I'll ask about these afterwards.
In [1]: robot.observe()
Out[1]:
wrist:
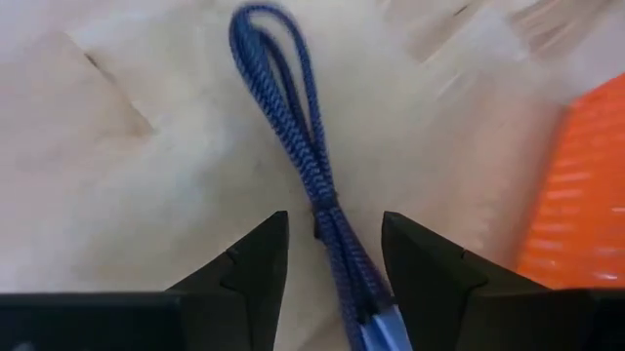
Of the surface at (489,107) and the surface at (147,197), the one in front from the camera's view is the surface at (147,197).
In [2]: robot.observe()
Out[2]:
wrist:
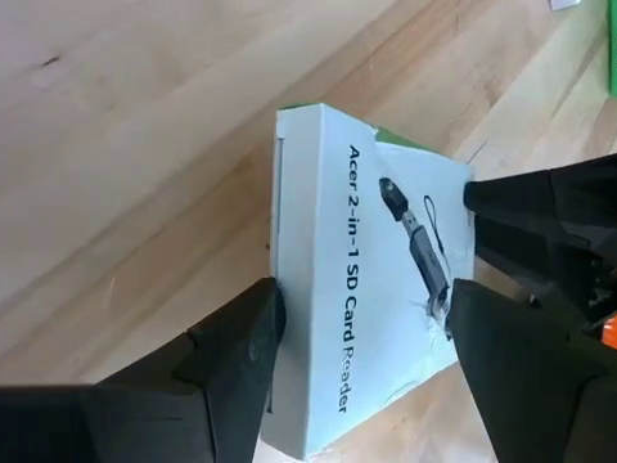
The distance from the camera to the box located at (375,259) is 0.112 meters.
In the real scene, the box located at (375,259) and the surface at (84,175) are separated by 0.075 meters, point to point.
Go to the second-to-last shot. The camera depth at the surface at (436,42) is 0.131 meters.
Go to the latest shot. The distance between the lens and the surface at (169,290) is 0.119 meters.
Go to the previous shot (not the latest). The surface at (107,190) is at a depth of 0.103 meters.
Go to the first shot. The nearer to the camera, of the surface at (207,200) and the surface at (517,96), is the surface at (207,200).
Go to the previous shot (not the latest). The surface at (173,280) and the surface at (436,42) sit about 0.136 meters from each other.
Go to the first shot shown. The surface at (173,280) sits 0.106 meters from the camera.
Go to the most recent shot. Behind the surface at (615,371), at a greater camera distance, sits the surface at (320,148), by 0.036 meters.
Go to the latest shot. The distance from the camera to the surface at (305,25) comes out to 0.144 meters.
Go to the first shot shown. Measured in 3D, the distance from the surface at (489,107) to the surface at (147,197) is 0.139 meters.
